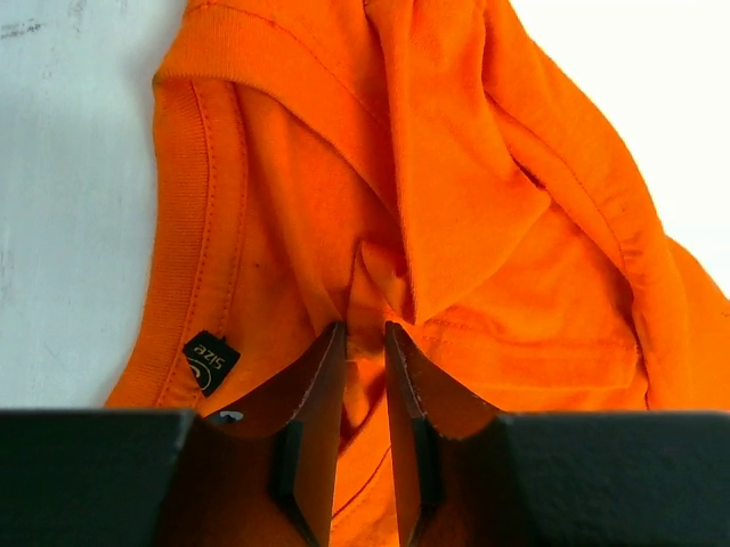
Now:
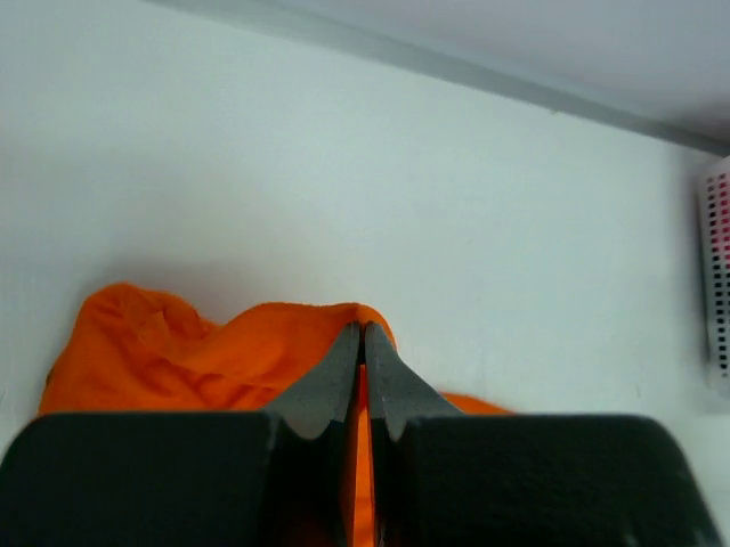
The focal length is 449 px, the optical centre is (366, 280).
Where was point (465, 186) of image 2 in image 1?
out of view
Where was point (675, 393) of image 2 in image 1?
out of view
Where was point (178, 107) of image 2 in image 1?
out of view
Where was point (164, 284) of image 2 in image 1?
out of view
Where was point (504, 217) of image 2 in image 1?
out of view
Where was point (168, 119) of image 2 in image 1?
out of view
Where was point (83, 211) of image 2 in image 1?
out of view
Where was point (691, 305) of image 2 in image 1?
out of view
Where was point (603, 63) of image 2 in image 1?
out of view
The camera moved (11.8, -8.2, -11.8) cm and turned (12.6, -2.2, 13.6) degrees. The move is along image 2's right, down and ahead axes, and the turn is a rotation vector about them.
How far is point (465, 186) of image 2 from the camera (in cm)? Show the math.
Same point in image 1: out of view, so can't triangulate
Depth: about 38.4 cm
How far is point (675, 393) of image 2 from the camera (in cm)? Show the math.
Same point in image 1: out of view, so can't triangulate
Depth: about 49.8 cm
